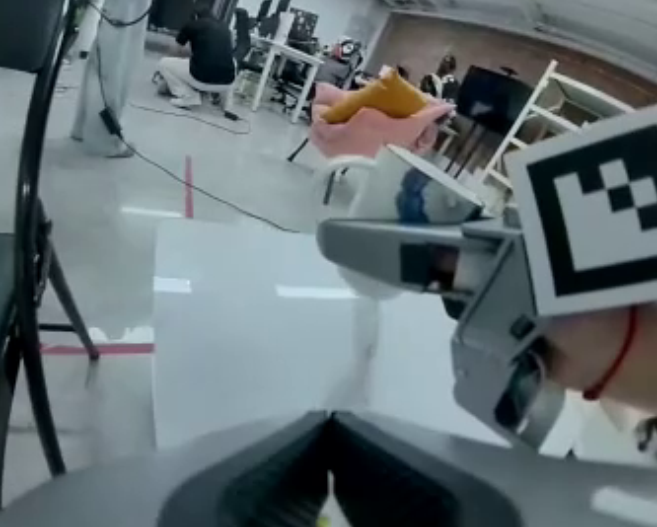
distance from point (257, 261) to point (218, 32)?
A) 3917 millimeters B) 2636 millimeters
Answer: B) 2636 millimeters
distance from point (113, 304) to point (547, 379)?
A) 1391 millimeters B) 2171 millimeters C) 891 millimeters D) 571 millimeters
Answer: C) 891 millimeters
distance from point (60, 174) to point (292, 188)?
A) 1754 millimeters B) 1191 millimeters
Answer: B) 1191 millimeters
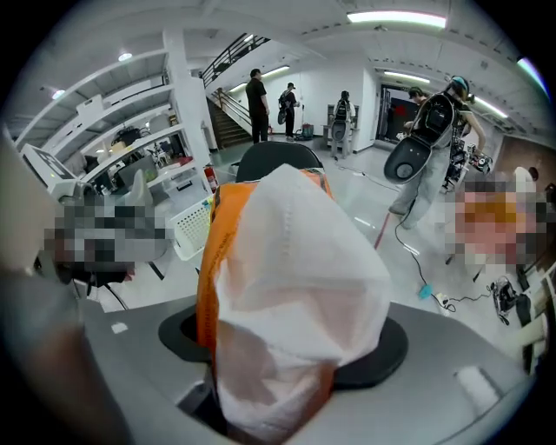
distance from point (263, 163) to point (346, 123)?
A) 1335 millimeters B) 2931 millimeters C) 6436 millimeters D) 608 millimeters
Answer: B) 2931 millimeters
distance from point (302, 109) to point (368, 233)?
A) 19778 millimeters B) 9195 millimeters C) 4275 millimeters
Answer: C) 4275 millimeters
distance from point (185, 273) to point (166, 209)?
A) 1873 millimeters B) 443 millimeters C) 911 millimeters D) 215 millimeters
Answer: C) 911 millimeters
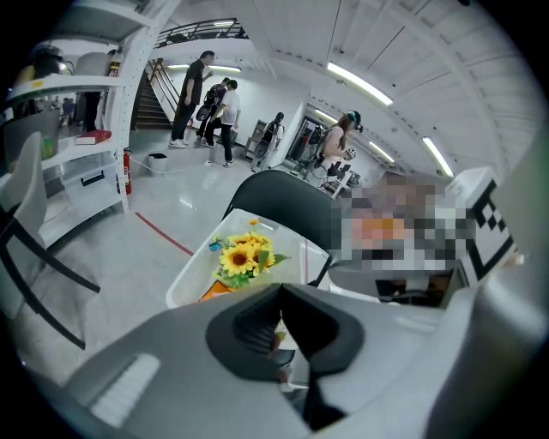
distance from point (241, 127) to point (238, 249)?
A) 807 millimeters B) 4419 millimeters C) 1423 millimeters D) 2507 millimeters
Answer: B) 4419 millimeters
distance from point (244, 139) to point (222, 253)?
A) 4316 millimeters B) 2136 millimeters C) 3036 millimeters D) 1503 millimeters
Answer: A) 4316 millimeters
distance from point (312, 239) to point (265, 164)?
A) 3479 millimeters B) 6906 millimeters C) 1753 millimeters
Answer: A) 3479 millimeters
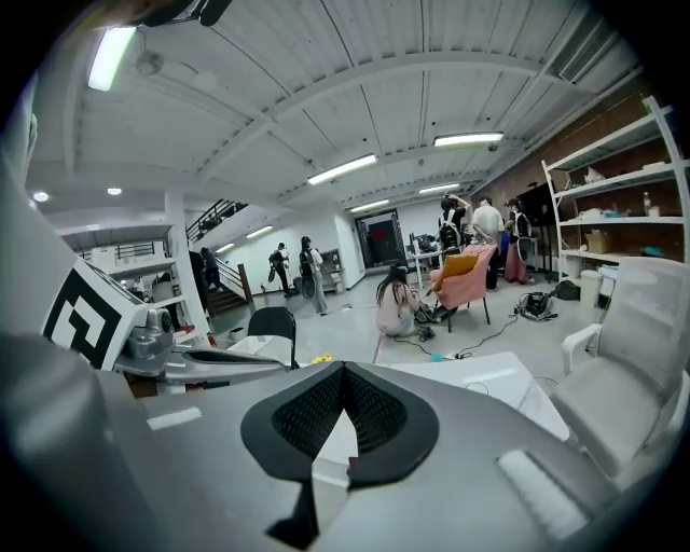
distance from point (416, 336) to point (344, 136)?
A) 2968 millimeters B) 1972 millimeters
Answer: A) 2968 millimeters
distance from point (352, 185) to point (285, 180)?
A) 2771 millimeters B) 4275 millimeters C) 1797 millimeters D) 1165 millimeters
Answer: C) 1797 millimeters
distance from point (211, 215) to point (313, 271)?
A) 5163 millimeters B) 8694 millimeters C) 14640 millimeters
Answer: A) 5163 millimeters
